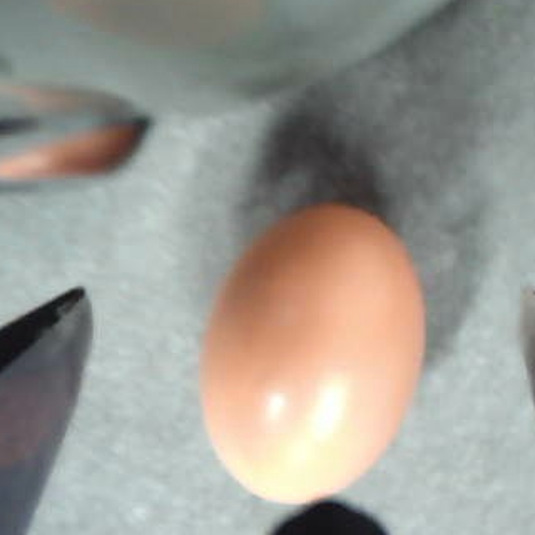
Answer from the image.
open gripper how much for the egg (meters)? about 0.042 m
